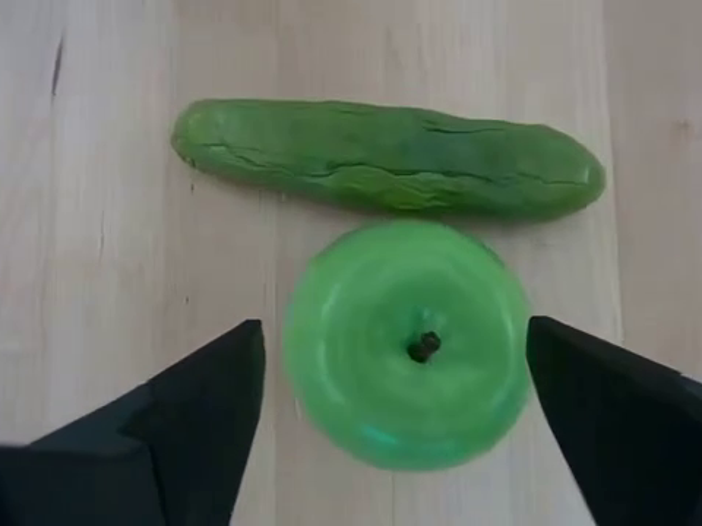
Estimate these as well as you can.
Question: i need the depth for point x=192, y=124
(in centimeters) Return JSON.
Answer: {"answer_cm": 17.7}

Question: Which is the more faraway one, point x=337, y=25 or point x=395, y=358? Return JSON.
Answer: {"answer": "point x=337, y=25"}

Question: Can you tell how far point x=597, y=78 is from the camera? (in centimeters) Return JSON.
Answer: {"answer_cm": 19.6}

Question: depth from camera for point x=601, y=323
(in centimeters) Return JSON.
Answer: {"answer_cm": 18.8}

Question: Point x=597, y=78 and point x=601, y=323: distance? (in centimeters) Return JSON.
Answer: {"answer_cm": 10.2}

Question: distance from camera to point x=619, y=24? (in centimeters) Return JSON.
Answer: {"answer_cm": 19.8}

